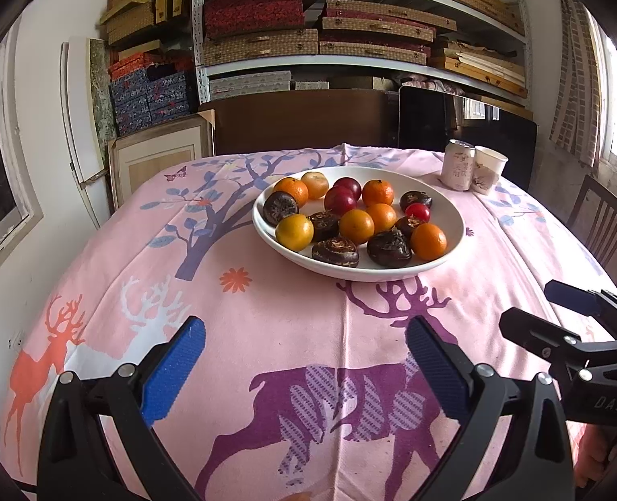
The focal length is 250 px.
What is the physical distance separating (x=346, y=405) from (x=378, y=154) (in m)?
0.53

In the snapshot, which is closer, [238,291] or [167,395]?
[167,395]

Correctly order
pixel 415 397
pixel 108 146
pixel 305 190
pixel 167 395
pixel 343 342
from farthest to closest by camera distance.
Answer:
pixel 108 146, pixel 305 190, pixel 343 342, pixel 415 397, pixel 167 395

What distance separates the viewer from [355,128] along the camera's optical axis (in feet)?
3.43

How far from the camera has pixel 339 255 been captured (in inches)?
8.42

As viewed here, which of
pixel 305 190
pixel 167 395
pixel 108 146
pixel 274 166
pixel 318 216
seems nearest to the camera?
pixel 167 395

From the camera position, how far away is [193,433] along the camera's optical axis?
120 millimetres

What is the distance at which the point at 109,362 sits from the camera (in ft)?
0.49

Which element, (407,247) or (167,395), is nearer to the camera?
(167,395)

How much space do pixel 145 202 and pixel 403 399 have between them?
48.5 cm

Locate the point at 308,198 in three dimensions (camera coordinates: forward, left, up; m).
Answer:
(0.350, 0.000, 0.074)

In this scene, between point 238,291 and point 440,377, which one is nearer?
point 440,377

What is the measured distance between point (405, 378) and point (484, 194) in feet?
1.37

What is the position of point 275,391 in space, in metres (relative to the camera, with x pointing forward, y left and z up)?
(0.151, 0.023, -0.098)

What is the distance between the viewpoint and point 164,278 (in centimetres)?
23.6

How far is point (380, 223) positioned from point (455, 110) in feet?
3.58

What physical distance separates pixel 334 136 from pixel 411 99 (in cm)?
40.8

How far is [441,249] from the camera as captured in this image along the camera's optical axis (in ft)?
0.71

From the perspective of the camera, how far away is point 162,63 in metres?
0.93

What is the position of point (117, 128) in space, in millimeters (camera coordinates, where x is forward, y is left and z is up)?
(999, 1126, 723)

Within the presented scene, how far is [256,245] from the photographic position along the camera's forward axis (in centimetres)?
27.7

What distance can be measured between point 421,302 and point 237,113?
1133mm

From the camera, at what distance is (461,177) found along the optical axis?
38.5 centimetres
